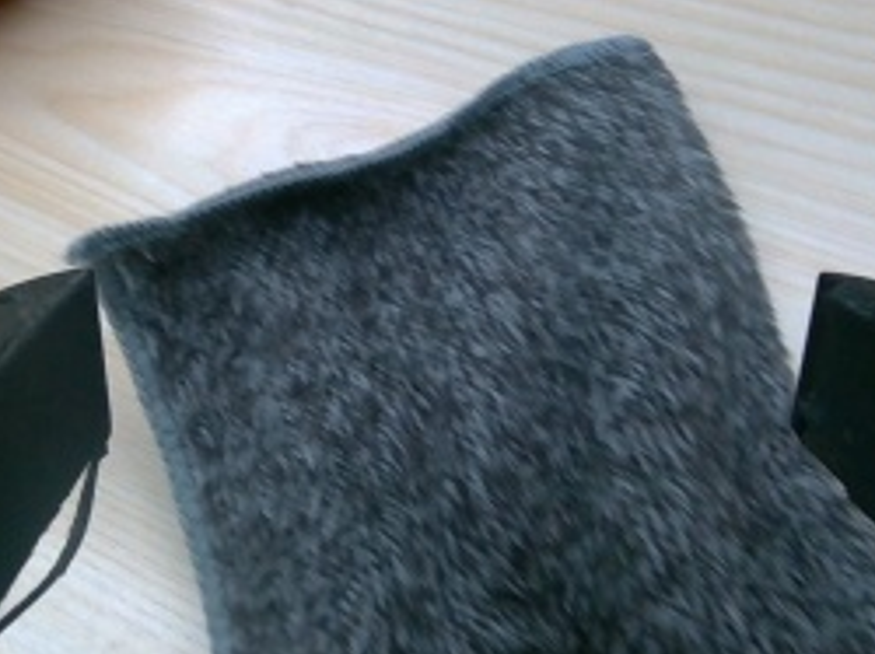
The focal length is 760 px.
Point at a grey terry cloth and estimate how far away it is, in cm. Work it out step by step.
Position in the image: (446, 327)
Opposite edges: (200, 576), (780, 350)
Span in pixels = √((780 - 200)² + (576 - 350)²) = 622 px
Physical span ≈ 12.2 cm
Depth = focal length × physical span / span in pixels = 760 × 12.2 / 622 = 14.9 cm
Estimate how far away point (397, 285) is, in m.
0.16
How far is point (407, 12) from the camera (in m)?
0.23
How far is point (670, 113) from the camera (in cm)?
17.4
